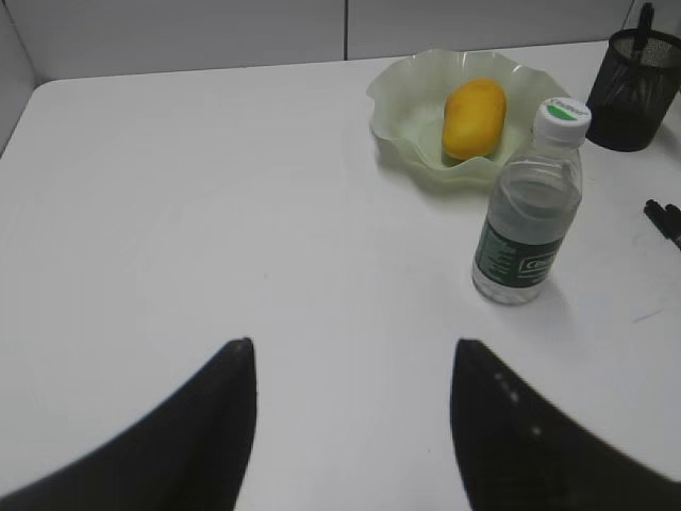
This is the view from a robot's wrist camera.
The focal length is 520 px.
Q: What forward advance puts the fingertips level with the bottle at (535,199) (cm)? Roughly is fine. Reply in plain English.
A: Only counting the approach direction, the bottle at (535,199) is forward of the fingertip plane by 24 cm.
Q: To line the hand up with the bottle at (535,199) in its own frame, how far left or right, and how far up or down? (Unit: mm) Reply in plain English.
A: To line the gripper up with the bottle at (535,199) in its own frame, it should move 127 mm to the right and 30 mm down.
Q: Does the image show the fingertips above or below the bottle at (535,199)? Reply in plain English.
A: The fingertips appear below the bottle at (535,199) in the image.
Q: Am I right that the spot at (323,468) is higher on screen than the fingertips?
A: No.
